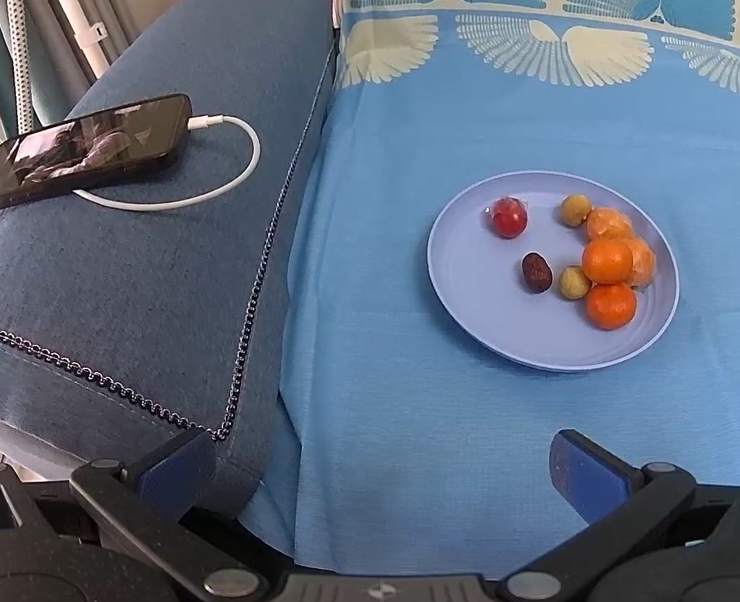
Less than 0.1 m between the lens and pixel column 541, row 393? Nope
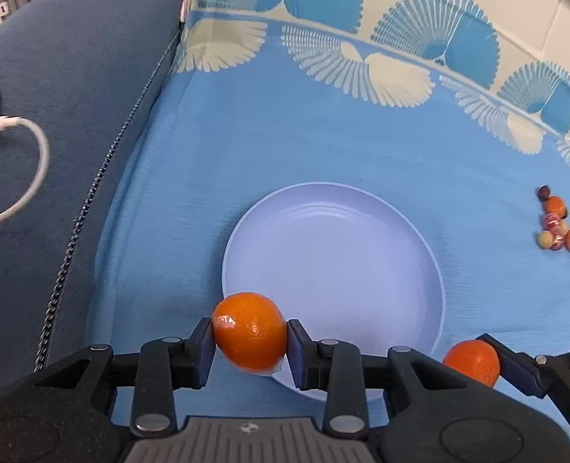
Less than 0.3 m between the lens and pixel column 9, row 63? Yep
